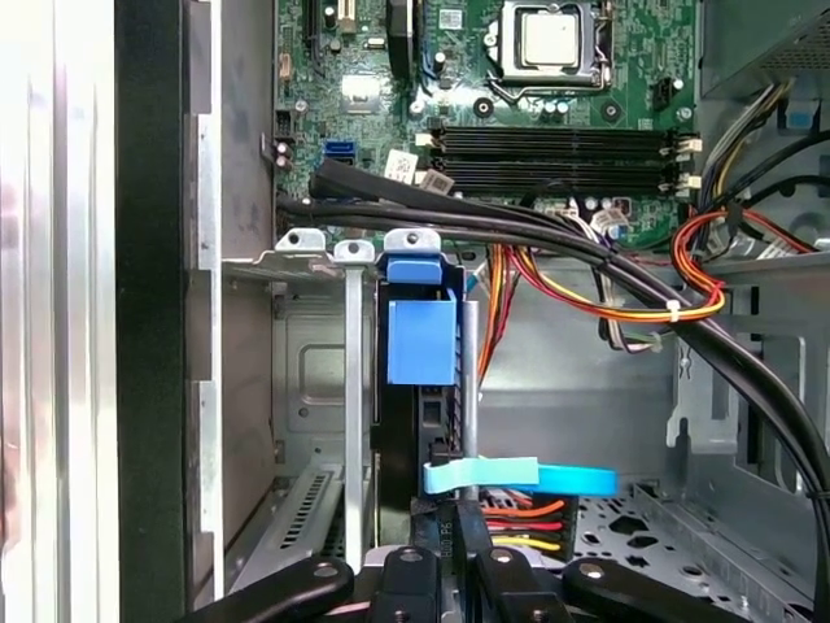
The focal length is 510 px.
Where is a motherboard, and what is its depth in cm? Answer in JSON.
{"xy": [488, 100], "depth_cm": 29.4}
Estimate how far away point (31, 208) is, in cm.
30.9
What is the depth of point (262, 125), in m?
0.271
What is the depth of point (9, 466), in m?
0.313
